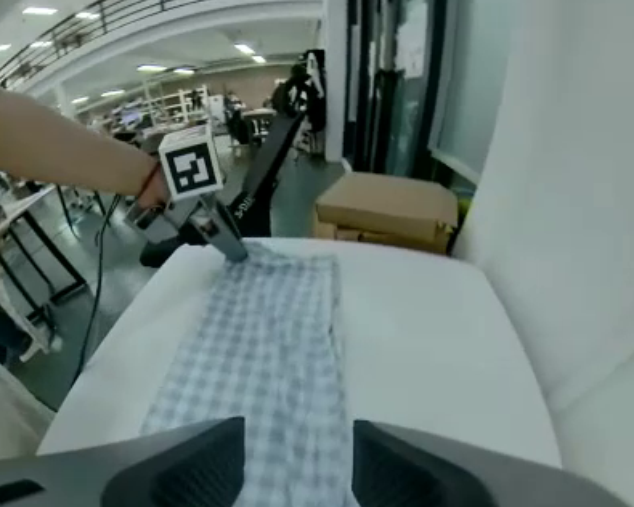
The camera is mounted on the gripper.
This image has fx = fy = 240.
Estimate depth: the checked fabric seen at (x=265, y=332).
Roughly 0.285 metres
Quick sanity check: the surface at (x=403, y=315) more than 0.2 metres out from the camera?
Yes
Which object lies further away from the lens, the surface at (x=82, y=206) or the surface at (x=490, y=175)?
The surface at (x=82, y=206)
